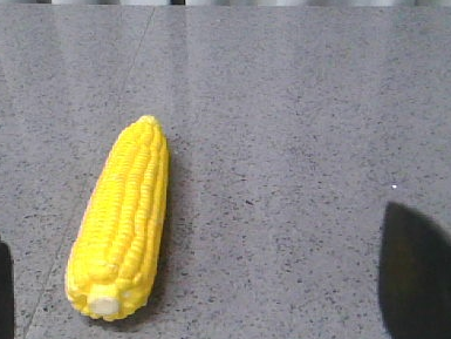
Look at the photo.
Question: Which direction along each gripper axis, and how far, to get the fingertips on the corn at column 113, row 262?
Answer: left: 0.044 m; down: 0.111 m; forward: 0.159 m

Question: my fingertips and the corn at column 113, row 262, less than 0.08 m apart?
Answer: no

